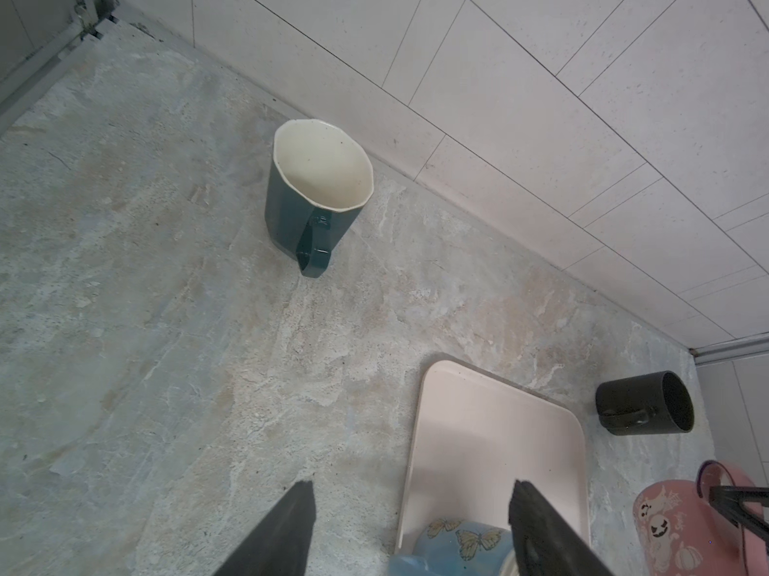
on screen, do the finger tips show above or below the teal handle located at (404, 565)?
above
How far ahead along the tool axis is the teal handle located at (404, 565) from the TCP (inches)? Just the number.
3.3
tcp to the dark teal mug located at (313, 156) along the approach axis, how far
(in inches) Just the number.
10.7
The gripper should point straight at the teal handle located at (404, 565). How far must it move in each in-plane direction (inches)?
left by 0.2 and down by 7.7
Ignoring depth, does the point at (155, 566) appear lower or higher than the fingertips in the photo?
lower
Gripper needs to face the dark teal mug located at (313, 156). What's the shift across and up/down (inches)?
left by 3.5 and up by 2.8
